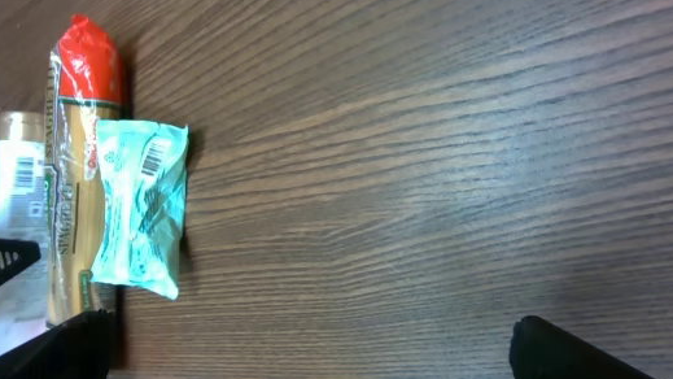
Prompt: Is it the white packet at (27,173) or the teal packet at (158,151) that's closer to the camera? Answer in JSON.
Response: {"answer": "teal packet"}

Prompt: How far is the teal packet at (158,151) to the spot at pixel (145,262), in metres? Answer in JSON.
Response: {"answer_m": 0.078}

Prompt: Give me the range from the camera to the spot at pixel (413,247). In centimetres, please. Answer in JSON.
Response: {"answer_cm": 24.2}

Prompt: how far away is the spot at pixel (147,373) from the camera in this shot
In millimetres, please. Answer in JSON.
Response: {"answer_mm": 332}

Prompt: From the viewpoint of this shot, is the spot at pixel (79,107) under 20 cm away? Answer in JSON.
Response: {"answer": false}

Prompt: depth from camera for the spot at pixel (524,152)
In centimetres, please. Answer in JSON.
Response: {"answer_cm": 21.8}

